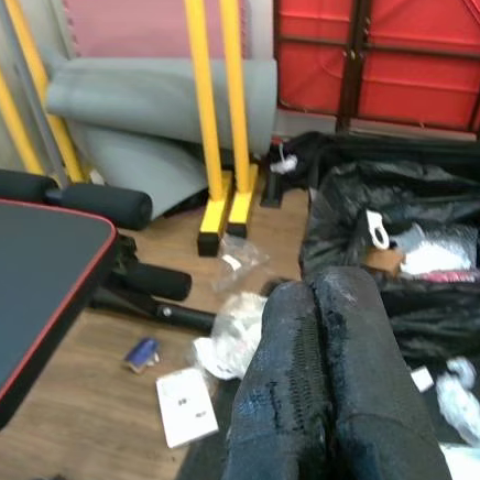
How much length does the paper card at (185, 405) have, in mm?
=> 146 mm
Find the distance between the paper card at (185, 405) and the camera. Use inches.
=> 34.7 in
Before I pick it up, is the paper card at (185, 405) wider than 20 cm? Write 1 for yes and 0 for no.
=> 0
